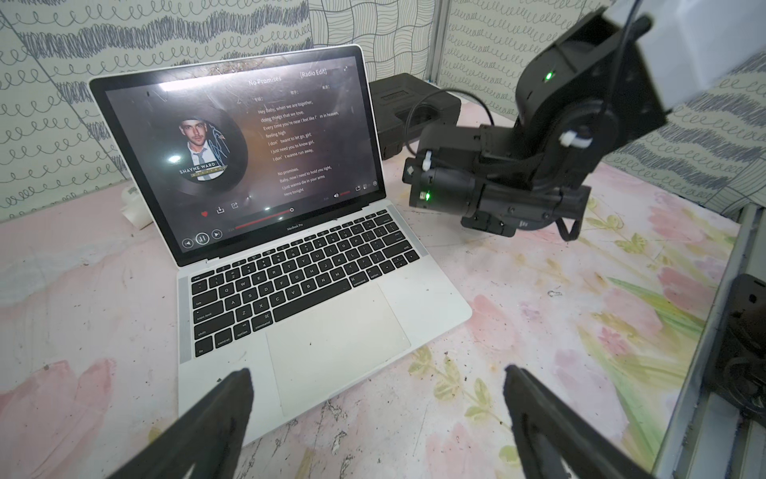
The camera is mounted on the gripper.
| the laptop located at (315, 290) lateral offset | Left by 7.6 cm |
| TCP to the laptop located at (315, 290) along tool axis | 20.1 cm |
